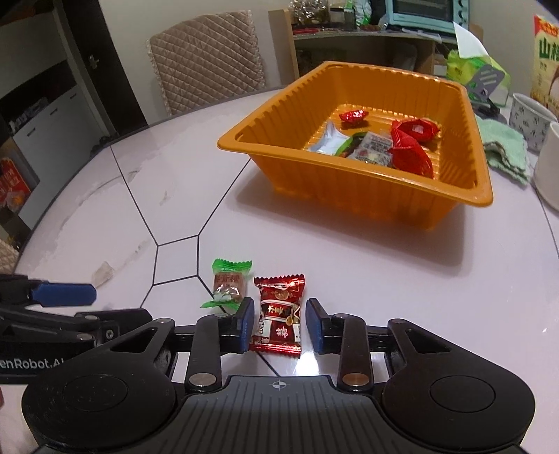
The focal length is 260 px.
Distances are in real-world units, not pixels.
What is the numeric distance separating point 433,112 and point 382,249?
253 millimetres

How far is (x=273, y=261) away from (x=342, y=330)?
11.7 cm

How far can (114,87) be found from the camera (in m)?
2.06

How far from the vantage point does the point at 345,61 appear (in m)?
1.06

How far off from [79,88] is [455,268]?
3286mm

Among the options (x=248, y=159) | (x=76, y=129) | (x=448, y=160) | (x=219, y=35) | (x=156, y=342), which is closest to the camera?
(x=156, y=342)

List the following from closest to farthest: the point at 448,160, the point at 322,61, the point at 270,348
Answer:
the point at 270,348 < the point at 448,160 < the point at 322,61

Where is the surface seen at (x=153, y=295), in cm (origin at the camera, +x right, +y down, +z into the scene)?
(-10.7, 4.7, 20.2)

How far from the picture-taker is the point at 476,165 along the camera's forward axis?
14.1 centimetres

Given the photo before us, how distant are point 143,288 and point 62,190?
394 millimetres

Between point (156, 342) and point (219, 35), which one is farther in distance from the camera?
point (219, 35)

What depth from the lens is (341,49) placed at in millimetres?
1016

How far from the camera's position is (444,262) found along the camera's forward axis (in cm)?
17.6

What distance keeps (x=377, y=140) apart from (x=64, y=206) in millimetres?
491

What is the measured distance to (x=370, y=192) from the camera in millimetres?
185

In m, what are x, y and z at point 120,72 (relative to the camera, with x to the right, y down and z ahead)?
(-1.673, -1.785, 1.937)

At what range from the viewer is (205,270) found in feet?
0.69

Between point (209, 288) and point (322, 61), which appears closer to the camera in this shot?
point (209, 288)

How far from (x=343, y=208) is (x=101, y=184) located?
1.230 feet

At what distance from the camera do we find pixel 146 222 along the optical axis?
0.26 meters

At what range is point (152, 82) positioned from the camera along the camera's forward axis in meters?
1.01

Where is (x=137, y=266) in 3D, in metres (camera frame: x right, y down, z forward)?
(-0.137, 0.024, 0.226)

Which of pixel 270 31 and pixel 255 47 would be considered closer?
pixel 255 47
